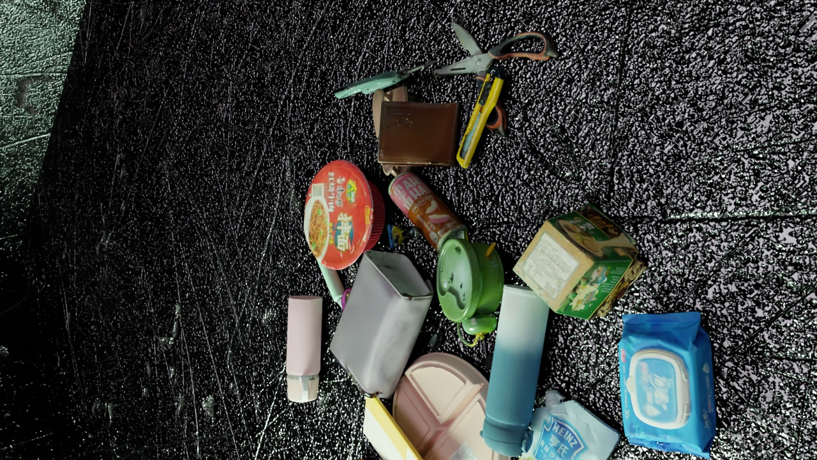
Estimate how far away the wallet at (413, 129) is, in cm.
90.9
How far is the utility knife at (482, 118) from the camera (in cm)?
85.0
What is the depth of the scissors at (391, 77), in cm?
95.7
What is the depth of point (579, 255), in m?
0.656
